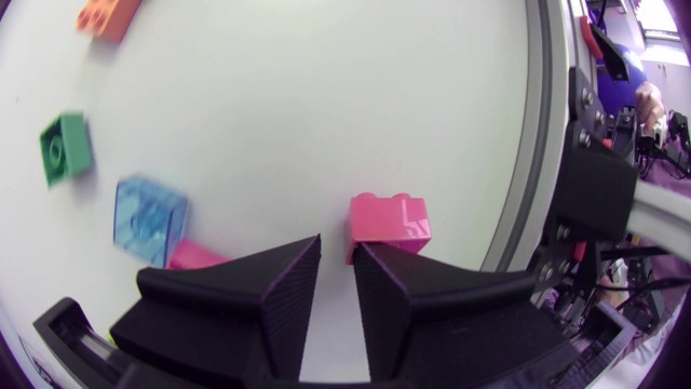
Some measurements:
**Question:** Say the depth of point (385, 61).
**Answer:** 4.3 in

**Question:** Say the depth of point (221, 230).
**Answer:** 4.3 in

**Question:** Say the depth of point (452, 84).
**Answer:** 4.6 in

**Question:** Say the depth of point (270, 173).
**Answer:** 4.3 in

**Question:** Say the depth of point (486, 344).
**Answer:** 1.3 in

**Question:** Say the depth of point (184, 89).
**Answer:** 3.7 in

